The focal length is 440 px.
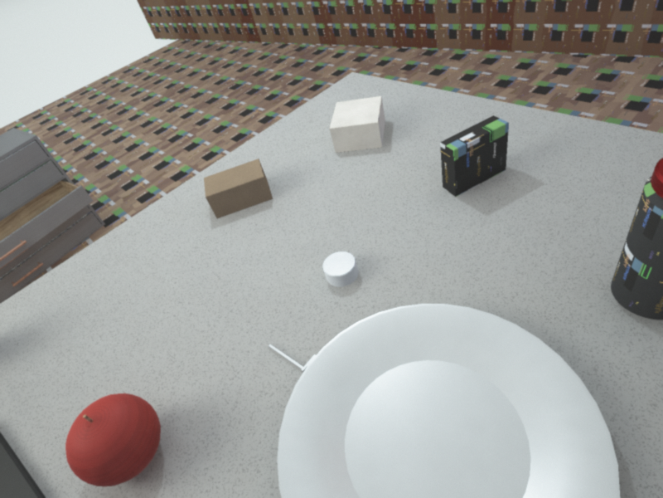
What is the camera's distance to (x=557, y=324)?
40.9 centimetres

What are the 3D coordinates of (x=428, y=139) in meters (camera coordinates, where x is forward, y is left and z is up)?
(0.672, -0.150, 0.168)

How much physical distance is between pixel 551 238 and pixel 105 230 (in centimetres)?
239.6

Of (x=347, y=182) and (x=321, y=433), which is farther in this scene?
(x=347, y=182)

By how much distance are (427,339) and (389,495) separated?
140 mm

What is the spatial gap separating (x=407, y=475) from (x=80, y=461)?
0.262 meters

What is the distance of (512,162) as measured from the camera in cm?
59.0

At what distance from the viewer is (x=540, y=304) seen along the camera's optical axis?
1.405 ft

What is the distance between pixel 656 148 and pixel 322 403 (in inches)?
20.30

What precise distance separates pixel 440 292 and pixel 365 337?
0.099m

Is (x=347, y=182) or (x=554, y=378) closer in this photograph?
(x=554, y=378)

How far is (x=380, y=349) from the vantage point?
16.53 inches

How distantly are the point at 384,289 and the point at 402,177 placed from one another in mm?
204

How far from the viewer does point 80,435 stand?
359 mm

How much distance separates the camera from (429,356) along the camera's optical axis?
40.9cm

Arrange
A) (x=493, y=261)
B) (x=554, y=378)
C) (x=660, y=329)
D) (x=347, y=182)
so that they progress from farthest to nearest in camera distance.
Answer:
1. (x=347, y=182)
2. (x=493, y=261)
3. (x=660, y=329)
4. (x=554, y=378)

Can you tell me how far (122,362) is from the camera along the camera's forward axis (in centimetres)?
49.4

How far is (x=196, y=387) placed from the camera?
449mm

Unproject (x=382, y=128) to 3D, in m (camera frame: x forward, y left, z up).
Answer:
(0.699, -0.082, 0.194)

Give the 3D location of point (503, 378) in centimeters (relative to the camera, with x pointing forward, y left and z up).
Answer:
(37.7, -14.9, -11.2)

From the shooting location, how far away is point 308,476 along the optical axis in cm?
34.9

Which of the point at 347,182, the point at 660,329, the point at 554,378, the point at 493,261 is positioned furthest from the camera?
the point at 347,182
